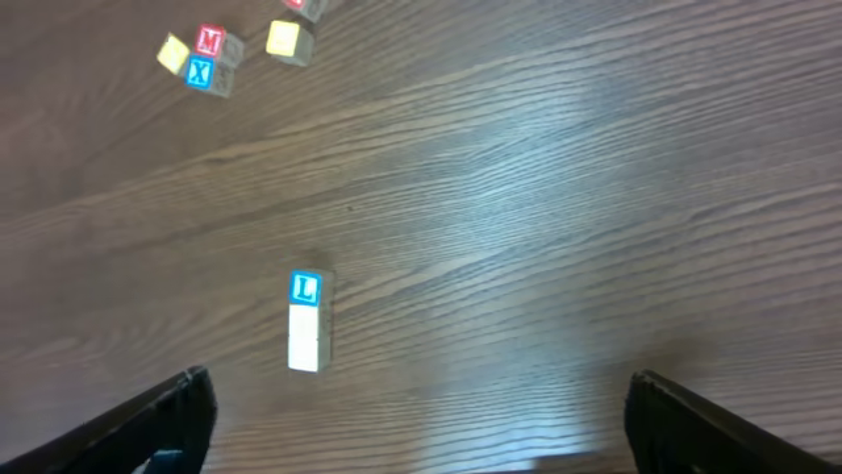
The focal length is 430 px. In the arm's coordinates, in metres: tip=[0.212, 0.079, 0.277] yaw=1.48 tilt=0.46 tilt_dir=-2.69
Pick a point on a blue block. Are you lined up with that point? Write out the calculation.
Blue block: pixel (305, 282)
Spot straight below the gripper: (500, 263)
Gap right in the picture ≈ -0.175 m
Gap up in the picture ≈ -0.021 m
Picture right, in the arm's axes = (cos(yaw), sin(yaw)) = (cos(1.48), sin(1.48)) = (0.091, 0.996)
Picture up, in the arm's axes = (-sin(yaw), cos(yaw)) = (-0.996, 0.091)
Move = gap right × picture right + gap up × picture up = -0.175 × (0.091, 0.996) + (-0.021) × (-0.996, 0.091) = (0.005, -0.176) m
Target = tip + move = (0.212, 0.079) + (0.005, -0.176) = (0.217, -0.097) m
Distance to move = √(0.005² + (-0.176)²) = 0.176 m
Lined up (within 0.02 m)? 0.176 ≥ 0.02, so no
